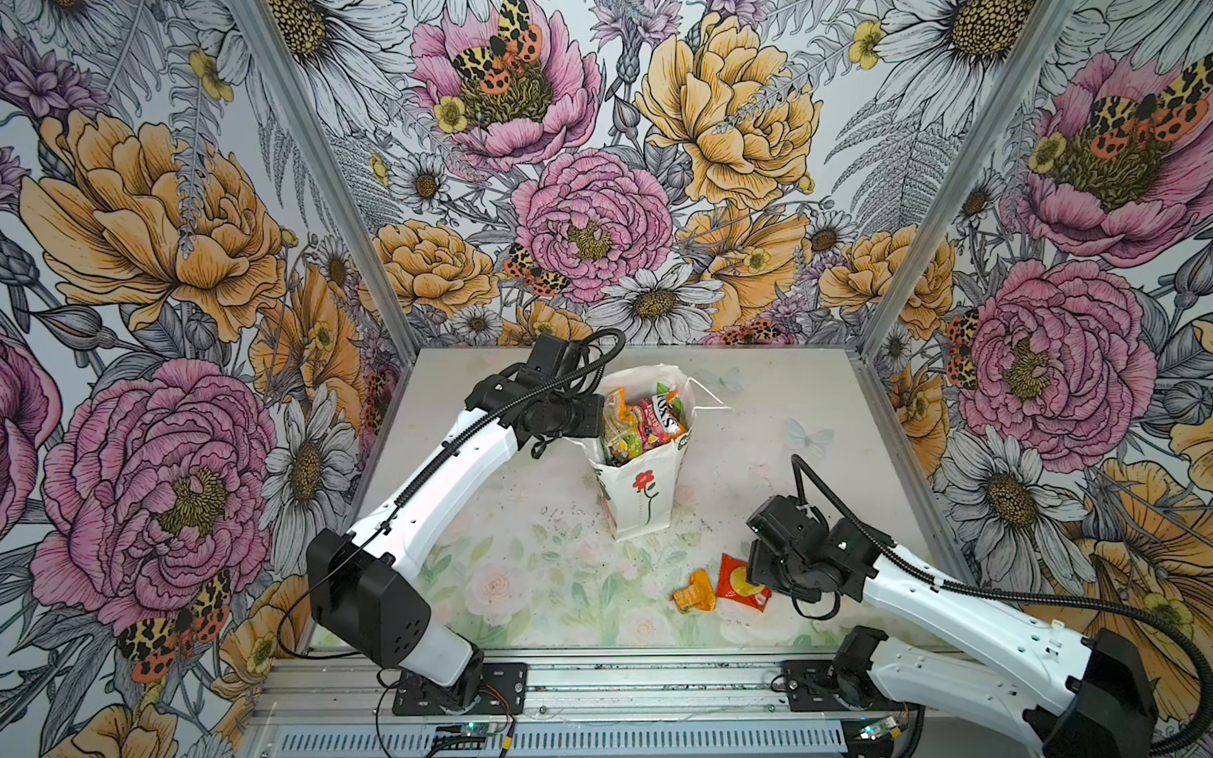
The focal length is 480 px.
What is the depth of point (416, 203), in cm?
95.9
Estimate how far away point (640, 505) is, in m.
0.813
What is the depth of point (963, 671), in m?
0.554
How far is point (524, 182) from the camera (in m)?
0.933
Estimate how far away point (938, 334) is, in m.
1.019
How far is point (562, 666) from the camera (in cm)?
78.4
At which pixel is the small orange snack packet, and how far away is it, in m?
(700, 595), 0.837 m
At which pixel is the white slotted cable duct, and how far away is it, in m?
(814, 737), 0.723 m
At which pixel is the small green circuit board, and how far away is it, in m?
(871, 731), 0.729 m
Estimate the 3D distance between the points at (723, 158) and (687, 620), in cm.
84.3
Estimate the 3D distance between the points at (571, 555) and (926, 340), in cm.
88.8
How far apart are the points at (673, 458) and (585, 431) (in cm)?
15.9
